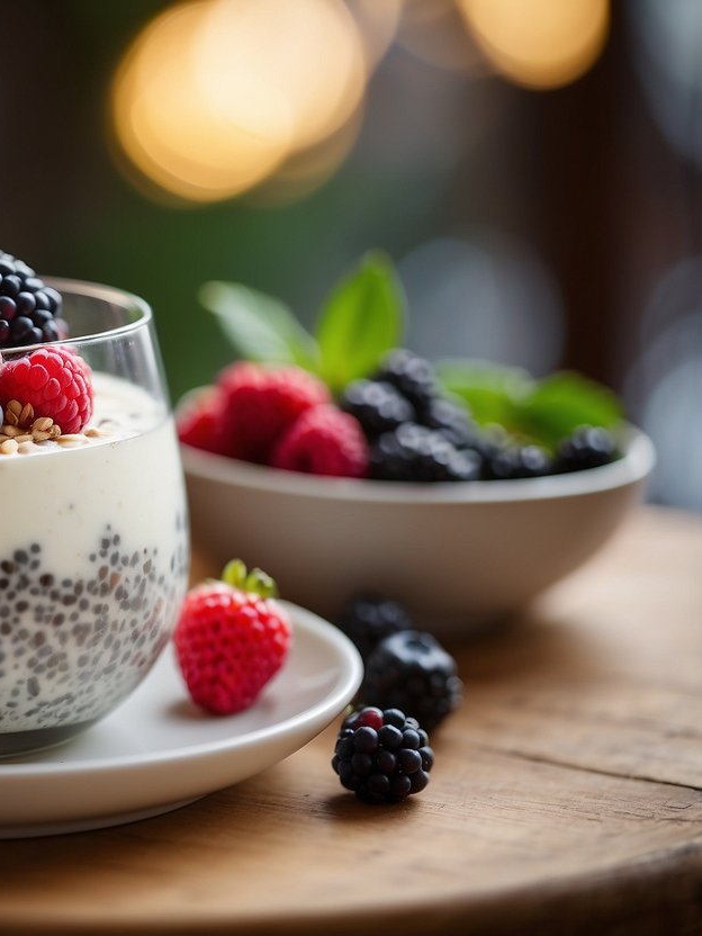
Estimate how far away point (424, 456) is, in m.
0.59
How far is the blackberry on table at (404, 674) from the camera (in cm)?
53.1
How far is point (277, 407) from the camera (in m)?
0.62
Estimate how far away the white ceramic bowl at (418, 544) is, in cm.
58.6
